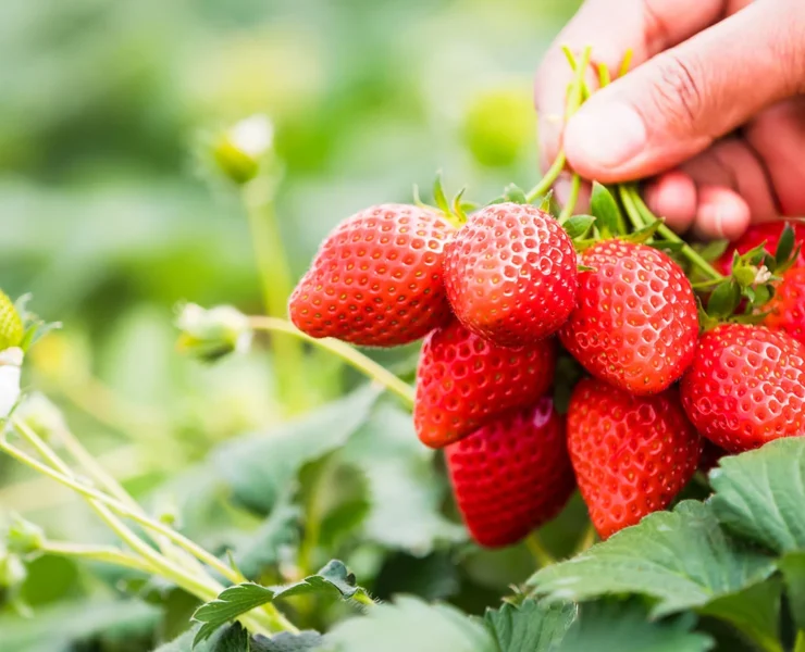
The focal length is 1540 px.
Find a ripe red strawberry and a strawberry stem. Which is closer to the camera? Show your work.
Ripe red strawberry: at (375, 278), depth ≈ 29.4 cm
Strawberry stem: at (343, 353), depth ≈ 34.7 cm
Compare the depths: 29.4 < 34.7
Answer: ripe red strawberry
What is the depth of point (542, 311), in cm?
27.9
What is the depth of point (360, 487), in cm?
38.3
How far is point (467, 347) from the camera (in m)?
0.301
